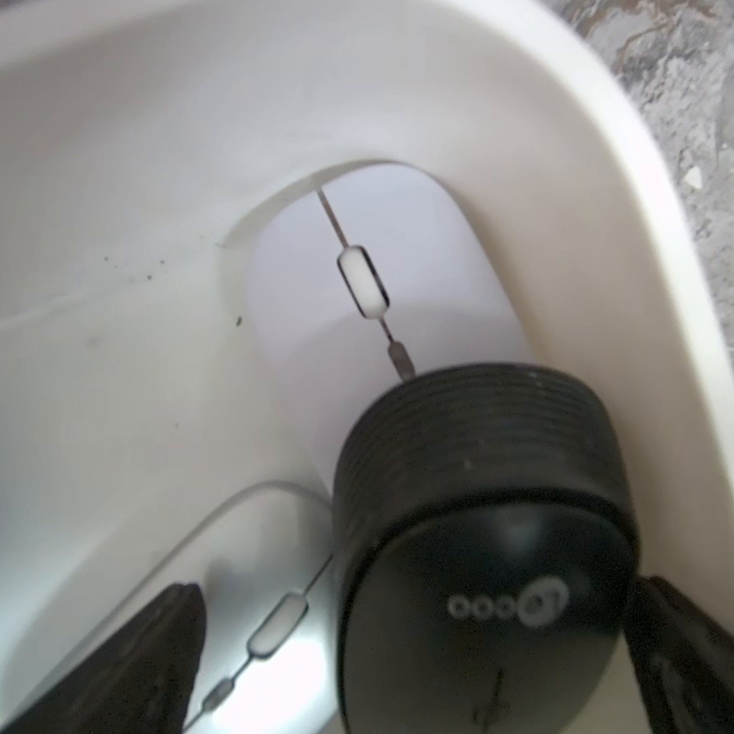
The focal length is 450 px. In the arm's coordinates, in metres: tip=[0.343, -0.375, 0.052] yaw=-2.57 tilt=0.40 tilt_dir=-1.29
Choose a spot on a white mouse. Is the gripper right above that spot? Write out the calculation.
White mouse: at (379, 301)
Spot straight below the gripper: (401, 518)
Error right in the picture ≈ -0.006 m
Error up in the picture ≈ 0.057 m
Picture right, in the arm's axes = (cos(yaw), sin(yaw)) = (cos(-2.57), sin(-2.57)) = (-0.841, -0.541)
Picture up, in the arm's axes = (-sin(yaw), cos(yaw)) = (0.541, -0.841)
Move = error right × picture right + error up × picture up = -0.006 × (-0.841, -0.541) + 0.057 × (0.541, -0.841) = (0.036, -0.045) m
Goal = tip + move = (0.343, -0.375) + (0.036, -0.045) = (0.379, -0.420) m
Distance to move = √(0.036² + (-0.045)²) = 0.058 m
Lined up (within 0.02 m)? 0.058 ≥ 0.02, so no
